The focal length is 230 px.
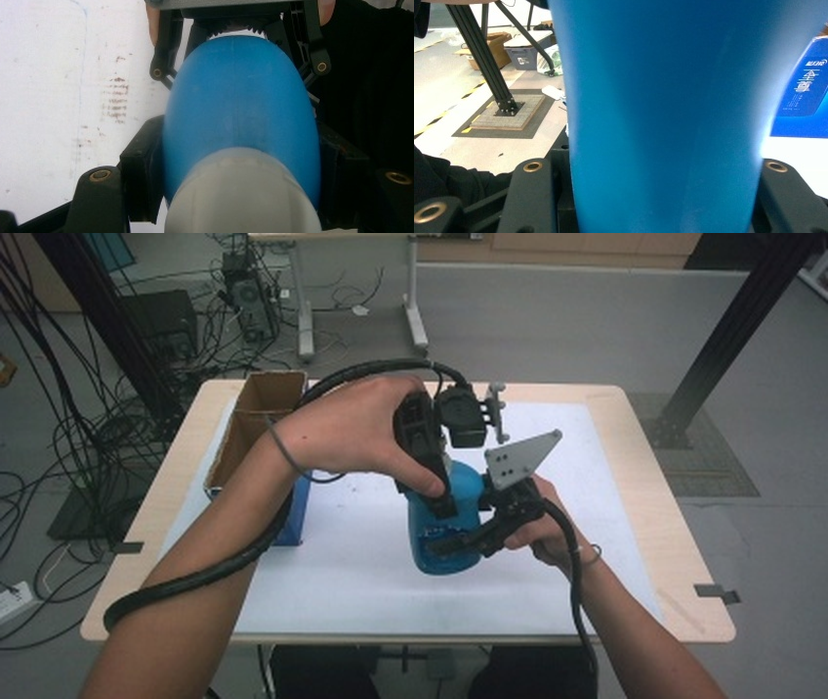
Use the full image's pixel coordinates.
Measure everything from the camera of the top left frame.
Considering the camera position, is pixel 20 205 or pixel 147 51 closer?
pixel 147 51

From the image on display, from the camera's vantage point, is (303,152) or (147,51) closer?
(303,152)

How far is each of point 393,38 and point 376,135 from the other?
0.164m

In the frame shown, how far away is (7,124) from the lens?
375mm

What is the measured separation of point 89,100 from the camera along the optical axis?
366mm

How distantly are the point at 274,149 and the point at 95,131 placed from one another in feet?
1.203

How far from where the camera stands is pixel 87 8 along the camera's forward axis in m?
0.359

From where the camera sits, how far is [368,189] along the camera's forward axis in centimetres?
6.3

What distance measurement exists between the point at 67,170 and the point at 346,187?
414mm

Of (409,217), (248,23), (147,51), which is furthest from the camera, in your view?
(147,51)

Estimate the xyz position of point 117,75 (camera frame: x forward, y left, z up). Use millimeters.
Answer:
(361, 142, 65)

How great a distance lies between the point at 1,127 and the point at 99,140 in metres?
0.168

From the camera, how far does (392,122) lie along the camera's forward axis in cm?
34.1

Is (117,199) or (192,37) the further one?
(192,37)

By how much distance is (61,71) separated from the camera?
14.40 inches

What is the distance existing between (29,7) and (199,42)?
38.9 cm

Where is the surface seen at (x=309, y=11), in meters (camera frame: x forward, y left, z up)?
(0.118, -0.053, 0.055)

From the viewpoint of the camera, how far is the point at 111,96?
14.30 inches

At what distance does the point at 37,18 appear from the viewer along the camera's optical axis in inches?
14.32

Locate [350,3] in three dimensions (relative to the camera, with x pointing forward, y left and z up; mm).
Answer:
(417, -265, 209)

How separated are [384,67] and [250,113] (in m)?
0.417

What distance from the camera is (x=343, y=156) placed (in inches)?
2.57

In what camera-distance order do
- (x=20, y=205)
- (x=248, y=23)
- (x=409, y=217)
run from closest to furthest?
(x=409, y=217)
(x=248, y=23)
(x=20, y=205)
